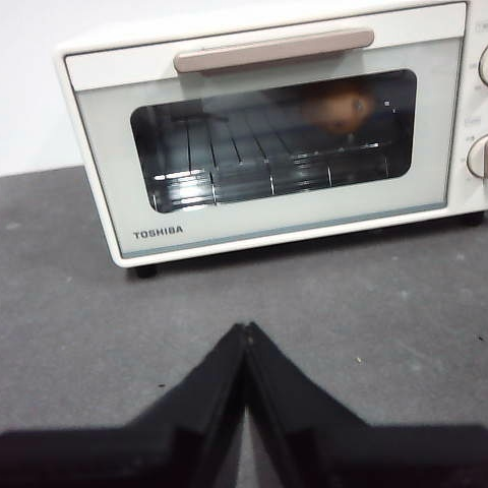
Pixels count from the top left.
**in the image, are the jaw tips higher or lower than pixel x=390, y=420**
higher

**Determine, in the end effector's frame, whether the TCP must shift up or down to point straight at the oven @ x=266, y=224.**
down

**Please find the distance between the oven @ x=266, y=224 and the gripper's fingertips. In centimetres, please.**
28.3

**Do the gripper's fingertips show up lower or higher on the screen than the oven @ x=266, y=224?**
lower

